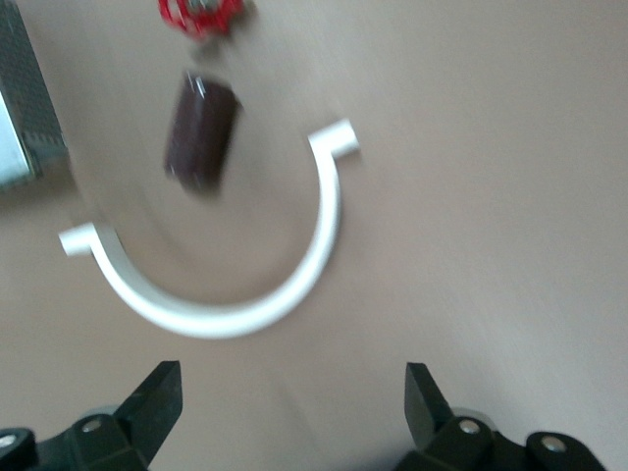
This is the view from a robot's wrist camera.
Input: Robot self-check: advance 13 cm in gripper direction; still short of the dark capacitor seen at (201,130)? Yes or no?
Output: No.
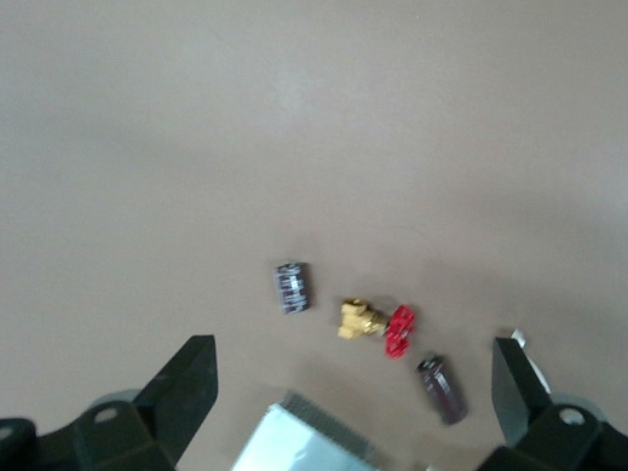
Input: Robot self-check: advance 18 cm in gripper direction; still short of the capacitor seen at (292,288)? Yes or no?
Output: Yes.
